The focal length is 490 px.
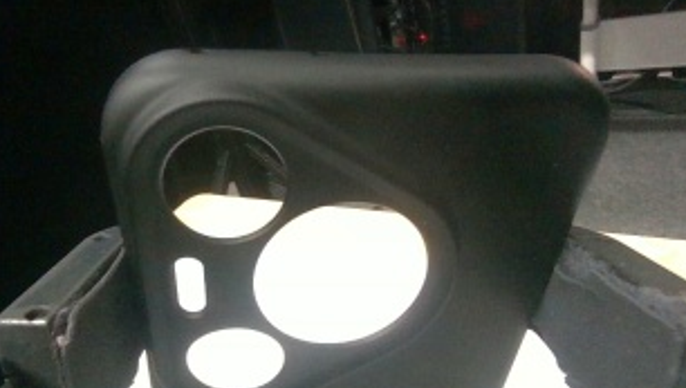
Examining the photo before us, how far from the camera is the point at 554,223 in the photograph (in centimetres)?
8.3

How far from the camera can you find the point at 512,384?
0.322 m

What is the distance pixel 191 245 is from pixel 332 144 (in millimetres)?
28

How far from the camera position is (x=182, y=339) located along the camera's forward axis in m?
0.083

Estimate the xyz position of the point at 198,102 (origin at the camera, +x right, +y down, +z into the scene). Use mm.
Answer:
(-21, -13, 68)

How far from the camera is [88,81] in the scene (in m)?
1.188

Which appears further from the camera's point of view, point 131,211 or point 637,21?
point 637,21

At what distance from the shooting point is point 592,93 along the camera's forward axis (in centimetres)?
7.7

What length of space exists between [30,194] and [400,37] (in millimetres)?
1421

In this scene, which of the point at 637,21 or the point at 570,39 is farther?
the point at 570,39

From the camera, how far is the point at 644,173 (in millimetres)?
1528

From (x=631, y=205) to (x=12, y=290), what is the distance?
1.596 metres

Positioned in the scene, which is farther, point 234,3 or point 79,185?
point 234,3

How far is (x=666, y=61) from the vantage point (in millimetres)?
1467

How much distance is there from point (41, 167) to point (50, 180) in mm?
38

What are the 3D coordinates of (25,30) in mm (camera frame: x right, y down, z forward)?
(-700, -363, 1026)

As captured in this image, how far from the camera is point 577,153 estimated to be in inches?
3.11

